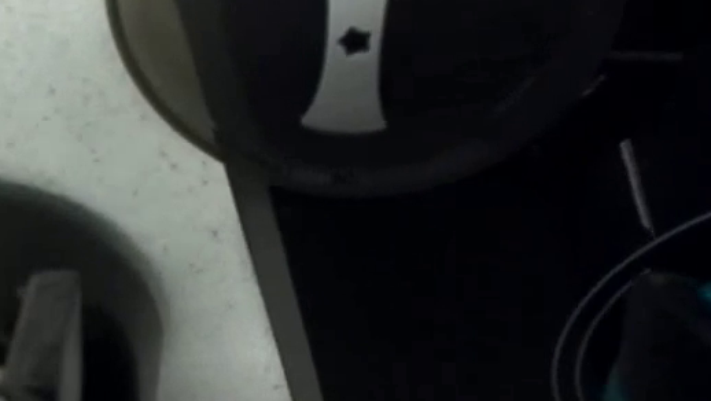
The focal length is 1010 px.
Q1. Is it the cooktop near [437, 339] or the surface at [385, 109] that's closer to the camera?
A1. the surface at [385, 109]

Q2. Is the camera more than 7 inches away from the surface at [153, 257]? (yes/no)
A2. yes

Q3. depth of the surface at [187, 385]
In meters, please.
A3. approx. 0.338 meters

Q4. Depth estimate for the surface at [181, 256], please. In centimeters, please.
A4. approx. 29.7 centimeters

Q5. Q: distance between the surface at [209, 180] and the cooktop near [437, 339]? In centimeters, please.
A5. approx. 8.9 centimeters

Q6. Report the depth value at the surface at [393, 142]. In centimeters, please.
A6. approx. 25.8 centimeters

